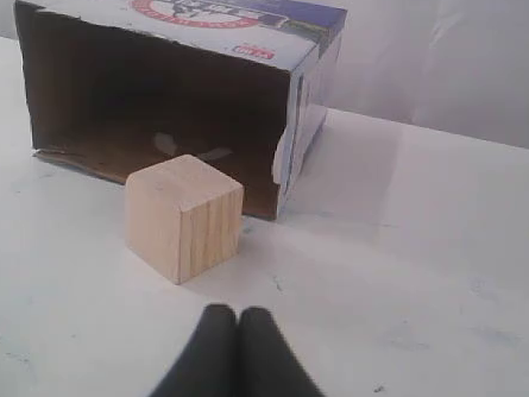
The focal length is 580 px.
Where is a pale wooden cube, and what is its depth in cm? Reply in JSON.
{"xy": [183, 215], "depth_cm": 37.9}
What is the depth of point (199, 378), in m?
0.09
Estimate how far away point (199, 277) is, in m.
0.42
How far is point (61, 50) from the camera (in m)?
0.52
